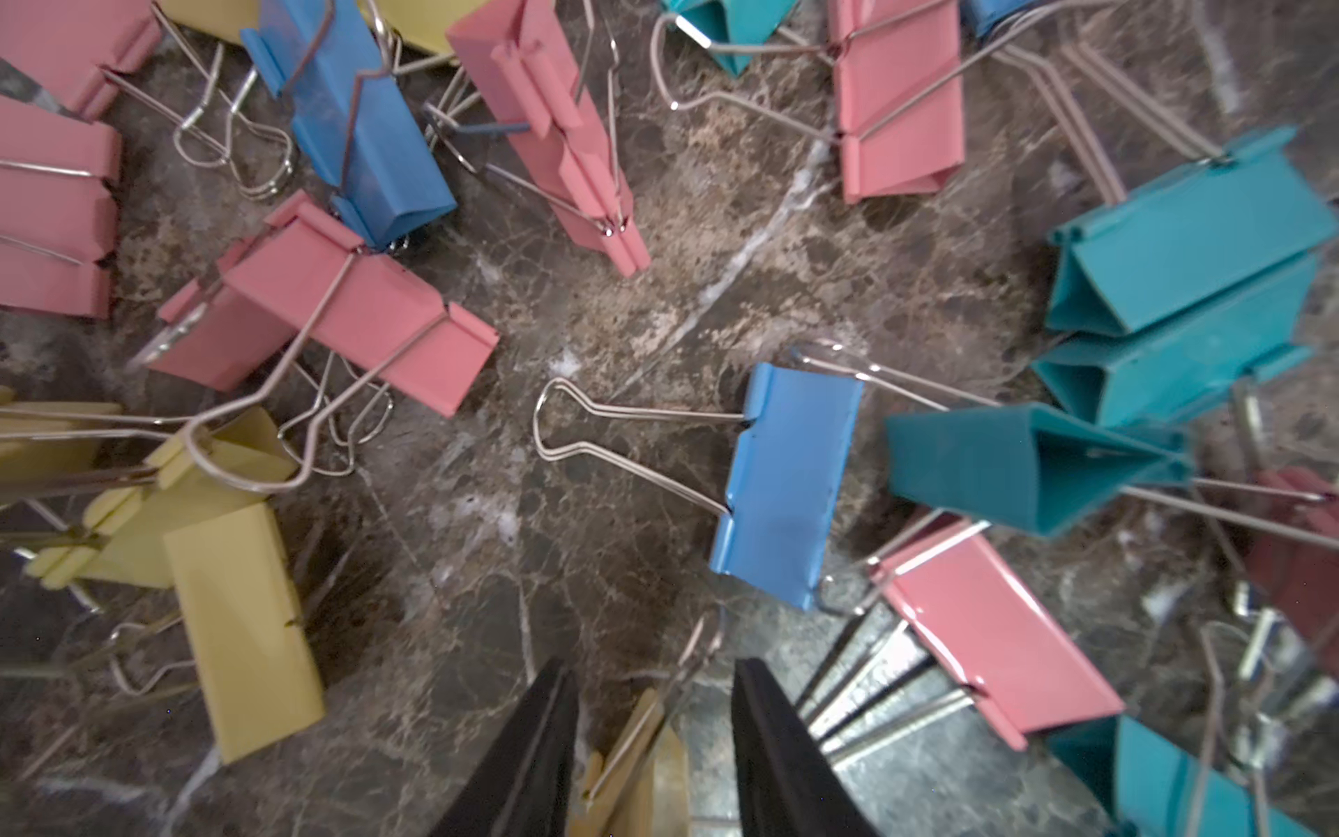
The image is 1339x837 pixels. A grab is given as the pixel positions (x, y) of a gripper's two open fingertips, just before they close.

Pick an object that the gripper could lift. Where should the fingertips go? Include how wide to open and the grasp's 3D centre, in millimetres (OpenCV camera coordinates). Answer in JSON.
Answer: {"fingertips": [[753, 612], [823, 349]], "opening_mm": 65, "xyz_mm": [34, 15, 118]}

